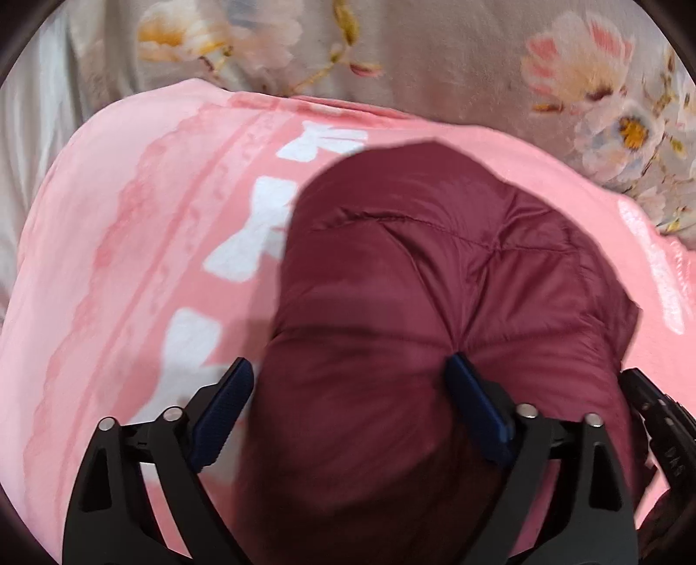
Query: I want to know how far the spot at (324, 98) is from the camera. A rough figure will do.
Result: 31cm.
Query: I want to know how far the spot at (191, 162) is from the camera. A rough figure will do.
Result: 21cm.
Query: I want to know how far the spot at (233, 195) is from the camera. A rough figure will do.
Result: 22cm.
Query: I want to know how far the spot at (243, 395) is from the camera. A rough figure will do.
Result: 10cm.
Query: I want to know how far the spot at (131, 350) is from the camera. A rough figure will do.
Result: 14cm.
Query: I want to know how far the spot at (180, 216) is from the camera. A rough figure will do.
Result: 20cm.
